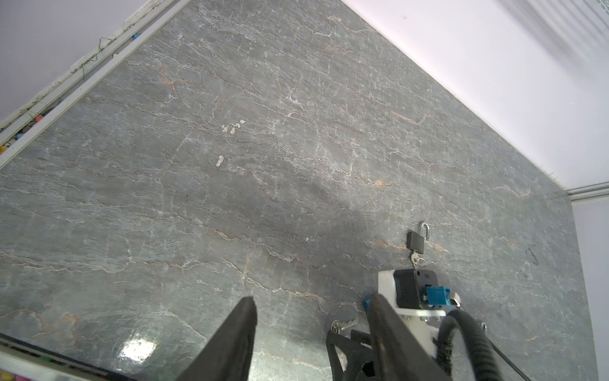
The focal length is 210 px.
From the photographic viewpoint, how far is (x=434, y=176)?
18.08 inches

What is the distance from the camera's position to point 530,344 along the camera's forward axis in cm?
43.2

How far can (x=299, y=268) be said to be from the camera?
0.298 m

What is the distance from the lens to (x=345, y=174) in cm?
37.1

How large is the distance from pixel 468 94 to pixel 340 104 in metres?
0.428

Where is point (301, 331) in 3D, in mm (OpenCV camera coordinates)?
(-9, 175, 277)

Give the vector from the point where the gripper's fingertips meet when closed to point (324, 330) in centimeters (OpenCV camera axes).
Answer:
(2.2, 12.8, 19.4)

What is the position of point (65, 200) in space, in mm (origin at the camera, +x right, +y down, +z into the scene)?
(-257, 13, 225)

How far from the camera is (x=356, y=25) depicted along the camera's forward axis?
19.72 inches

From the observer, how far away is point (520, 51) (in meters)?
0.489

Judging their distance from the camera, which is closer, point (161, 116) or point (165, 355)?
point (165, 355)

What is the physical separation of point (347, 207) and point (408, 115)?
0.897ft

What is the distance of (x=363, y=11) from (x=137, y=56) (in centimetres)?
49.3

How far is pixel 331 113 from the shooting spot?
398 mm

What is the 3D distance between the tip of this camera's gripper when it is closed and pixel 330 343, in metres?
0.200

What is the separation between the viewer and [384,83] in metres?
0.482

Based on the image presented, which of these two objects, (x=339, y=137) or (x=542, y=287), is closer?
(x=339, y=137)

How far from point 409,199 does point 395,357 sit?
1.265ft

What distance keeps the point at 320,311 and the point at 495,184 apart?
21.51 inches

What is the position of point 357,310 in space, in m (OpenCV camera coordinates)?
(0.072, 0.168, 0.314)

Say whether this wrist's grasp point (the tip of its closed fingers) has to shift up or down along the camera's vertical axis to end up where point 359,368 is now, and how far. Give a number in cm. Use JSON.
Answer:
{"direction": "down", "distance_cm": 9.5}

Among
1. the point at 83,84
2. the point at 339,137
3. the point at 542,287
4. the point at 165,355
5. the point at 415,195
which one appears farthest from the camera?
the point at 542,287

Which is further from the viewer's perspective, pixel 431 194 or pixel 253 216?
pixel 431 194

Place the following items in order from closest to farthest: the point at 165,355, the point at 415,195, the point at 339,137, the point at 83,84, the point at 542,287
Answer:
the point at 165,355 → the point at 83,84 → the point at 339,137 → the point at 415,195 → the point at 542,287

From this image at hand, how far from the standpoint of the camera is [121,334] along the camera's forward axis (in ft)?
0.701

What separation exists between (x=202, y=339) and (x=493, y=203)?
640 millimetres

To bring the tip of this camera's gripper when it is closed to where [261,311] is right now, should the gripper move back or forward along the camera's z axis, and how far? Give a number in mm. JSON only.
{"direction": "forward", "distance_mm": 172}
